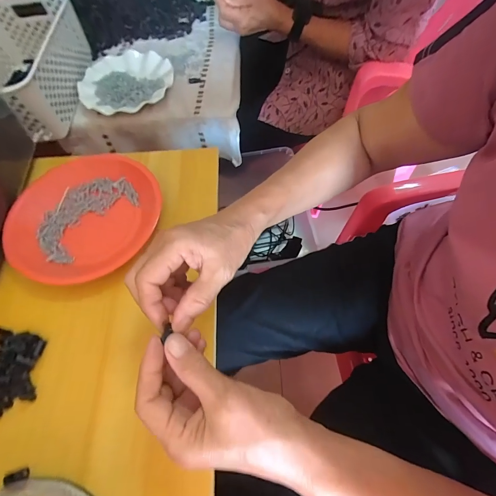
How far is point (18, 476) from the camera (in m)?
0.255
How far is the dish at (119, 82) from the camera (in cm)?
57.6
